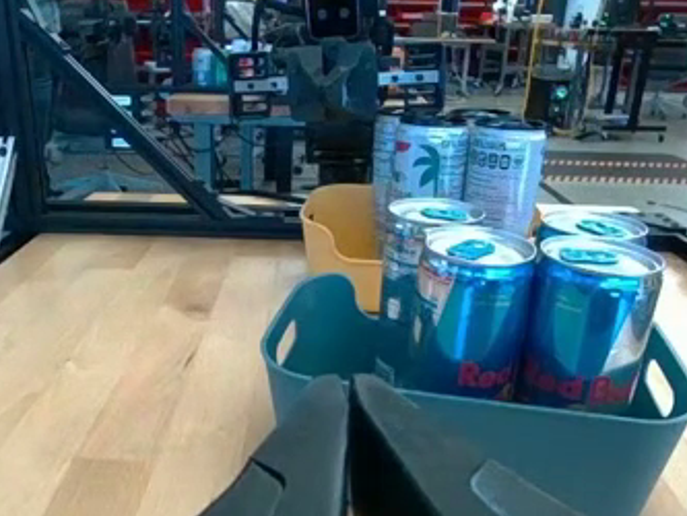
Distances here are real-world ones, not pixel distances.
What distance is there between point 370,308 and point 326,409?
399 mm

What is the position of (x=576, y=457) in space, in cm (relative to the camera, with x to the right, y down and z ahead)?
(9.9, 8.5, 28.9)

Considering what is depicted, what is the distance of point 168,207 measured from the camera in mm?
799

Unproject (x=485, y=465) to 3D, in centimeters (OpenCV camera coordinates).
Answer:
(1.6, 2.3, 7.5)

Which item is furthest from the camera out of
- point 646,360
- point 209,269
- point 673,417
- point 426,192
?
point 209,269

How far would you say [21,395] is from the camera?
42.6cm

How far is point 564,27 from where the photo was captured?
4839 millimetres

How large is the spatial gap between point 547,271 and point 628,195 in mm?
4400

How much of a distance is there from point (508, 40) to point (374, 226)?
4.589m

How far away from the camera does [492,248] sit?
1.004 feet

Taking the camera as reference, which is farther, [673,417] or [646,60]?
[646,60]

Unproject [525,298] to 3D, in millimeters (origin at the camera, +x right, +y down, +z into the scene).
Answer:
(78, 18, 298)

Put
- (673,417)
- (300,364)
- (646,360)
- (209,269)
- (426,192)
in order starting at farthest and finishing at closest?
1. (209,269)
2. (426,192)
3. (300,364)
4. (646,360)
5. (673,417)

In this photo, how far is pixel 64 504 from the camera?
1.084 ft

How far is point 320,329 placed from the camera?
41.7 cm

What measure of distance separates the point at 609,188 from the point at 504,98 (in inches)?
43.14

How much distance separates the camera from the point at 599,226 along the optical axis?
1.144 ft

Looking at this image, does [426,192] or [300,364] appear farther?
[426,192]

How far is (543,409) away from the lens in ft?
0.919

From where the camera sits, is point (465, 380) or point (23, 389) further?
point (23, 389)

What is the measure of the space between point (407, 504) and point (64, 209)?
79.8 centimetres

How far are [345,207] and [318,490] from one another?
585 mm

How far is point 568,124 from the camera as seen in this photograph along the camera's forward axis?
5330 mm
